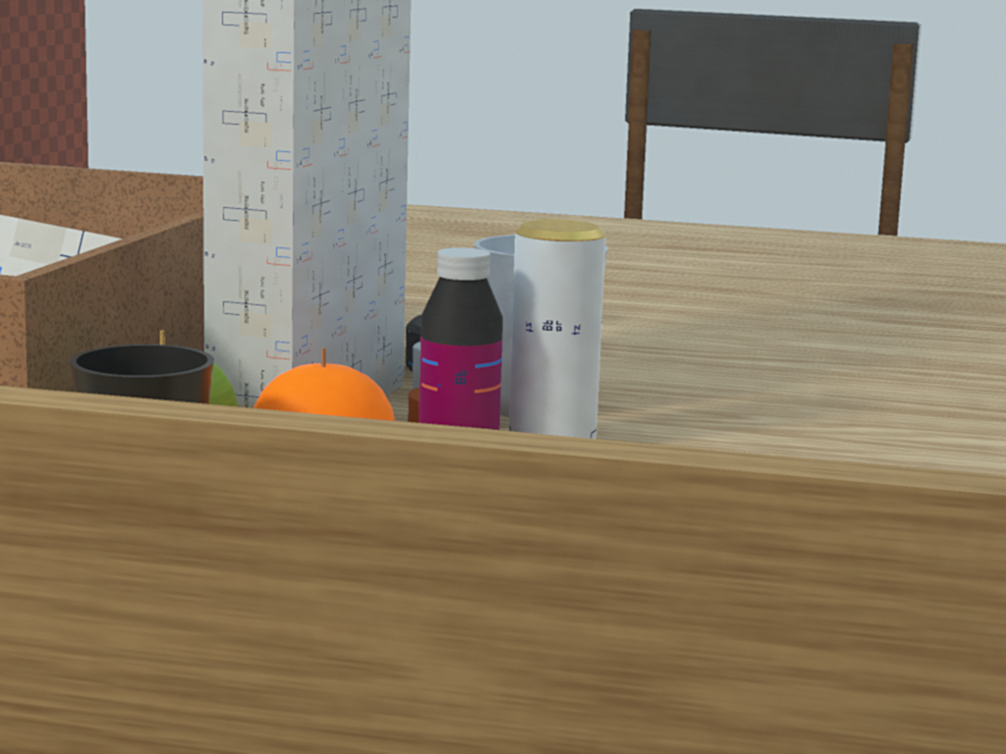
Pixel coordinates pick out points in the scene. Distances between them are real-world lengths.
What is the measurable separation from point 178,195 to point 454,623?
828 mm

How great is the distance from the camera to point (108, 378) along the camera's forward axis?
0.879 meters

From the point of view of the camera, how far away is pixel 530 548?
554mm

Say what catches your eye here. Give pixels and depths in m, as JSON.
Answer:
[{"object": "bottle", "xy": [461, 345], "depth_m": 1.043}]

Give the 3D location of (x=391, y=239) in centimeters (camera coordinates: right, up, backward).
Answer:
(-7.2, 8.9, -119.3)

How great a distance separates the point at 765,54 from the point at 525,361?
167.8 centimetres

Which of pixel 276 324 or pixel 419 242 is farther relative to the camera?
pixel 419 242

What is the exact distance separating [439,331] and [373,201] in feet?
0.478

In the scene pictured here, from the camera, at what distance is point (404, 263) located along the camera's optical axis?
48.07 inches

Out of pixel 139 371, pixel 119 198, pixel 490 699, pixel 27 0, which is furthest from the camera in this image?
pixel 27 0

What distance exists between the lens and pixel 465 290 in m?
1.044

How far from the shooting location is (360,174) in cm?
112.7

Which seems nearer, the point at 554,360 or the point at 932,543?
the point at 932,543

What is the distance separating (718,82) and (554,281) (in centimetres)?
169.1

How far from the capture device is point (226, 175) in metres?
1.041

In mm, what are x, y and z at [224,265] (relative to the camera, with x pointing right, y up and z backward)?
(-159, 64, -1054)

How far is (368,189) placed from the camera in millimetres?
1145

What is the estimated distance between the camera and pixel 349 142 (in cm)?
110.5
